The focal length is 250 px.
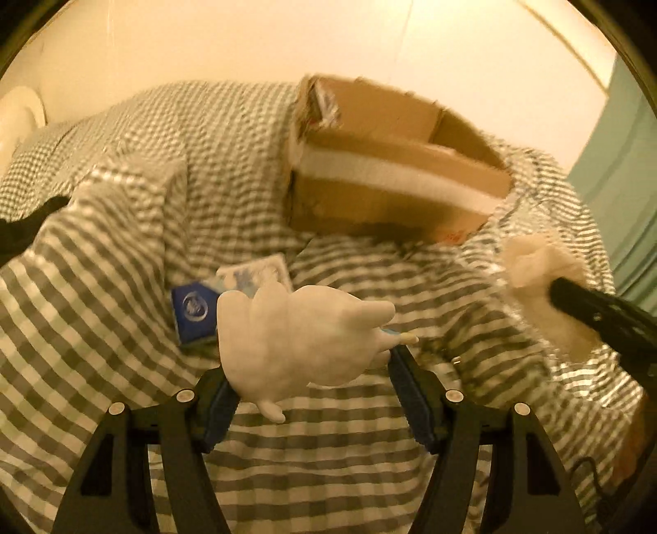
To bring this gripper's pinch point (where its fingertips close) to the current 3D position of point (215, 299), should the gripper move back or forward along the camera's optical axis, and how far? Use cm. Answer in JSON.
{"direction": "forward", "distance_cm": 5.4}

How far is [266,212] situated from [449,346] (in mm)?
248

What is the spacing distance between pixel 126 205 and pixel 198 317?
14.5 centimetres

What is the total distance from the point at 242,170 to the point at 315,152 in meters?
0.182

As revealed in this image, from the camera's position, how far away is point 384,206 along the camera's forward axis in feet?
0.842

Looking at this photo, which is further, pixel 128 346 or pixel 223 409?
pixel 128 346

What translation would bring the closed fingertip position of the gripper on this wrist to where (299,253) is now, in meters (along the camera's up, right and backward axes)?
(0.063, -0.023, -0.142)

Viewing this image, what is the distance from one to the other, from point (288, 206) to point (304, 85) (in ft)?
0.535

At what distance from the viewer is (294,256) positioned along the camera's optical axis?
271 millimetres

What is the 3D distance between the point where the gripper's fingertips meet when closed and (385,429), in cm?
8.0

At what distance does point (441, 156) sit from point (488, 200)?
108mm

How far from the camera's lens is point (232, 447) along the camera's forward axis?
0.374ft

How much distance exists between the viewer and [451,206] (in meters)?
0.260

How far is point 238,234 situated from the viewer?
0.278m

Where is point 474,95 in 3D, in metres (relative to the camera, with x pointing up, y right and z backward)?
(0.462, 0.384, -0.416)

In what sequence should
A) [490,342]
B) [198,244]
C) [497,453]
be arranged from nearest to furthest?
[497,453], [490,342], [198,244]

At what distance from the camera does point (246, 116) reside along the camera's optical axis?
0.379 metres

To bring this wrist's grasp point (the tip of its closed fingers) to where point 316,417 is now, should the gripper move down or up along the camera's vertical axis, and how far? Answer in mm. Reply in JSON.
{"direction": "down", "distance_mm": 53}

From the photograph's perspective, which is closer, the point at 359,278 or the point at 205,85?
the point at 359,278

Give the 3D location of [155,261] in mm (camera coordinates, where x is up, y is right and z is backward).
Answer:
(15, -138, -176)

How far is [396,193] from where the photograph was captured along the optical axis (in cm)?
24.0

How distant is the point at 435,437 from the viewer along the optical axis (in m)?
0.061

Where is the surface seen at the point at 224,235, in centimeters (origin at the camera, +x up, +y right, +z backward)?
(5.0, -11.0, -27.1)

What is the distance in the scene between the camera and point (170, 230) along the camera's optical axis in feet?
0.713

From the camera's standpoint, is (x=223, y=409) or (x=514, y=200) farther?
(x=514, y=200)

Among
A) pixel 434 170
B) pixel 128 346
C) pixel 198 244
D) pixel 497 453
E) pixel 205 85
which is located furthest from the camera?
pixel 205 85

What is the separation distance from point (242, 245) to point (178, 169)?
0.148m
